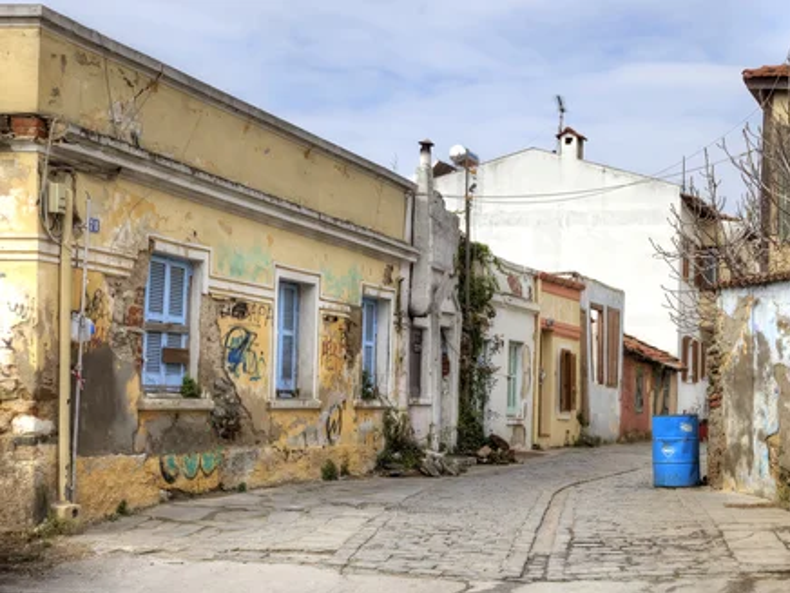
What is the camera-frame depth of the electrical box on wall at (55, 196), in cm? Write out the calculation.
Edges: (58, 181), (55, 214)
True size parallel to the image plane ≈ 29.6 cm
Size in pixels = √((58 - 55)² + (214 - 181)²) = 33 px
Focal length ≈ 1100 px
Distance = focal length · true size / size in pixels = 1100 · 29.6 / 33 = 986.7 cm
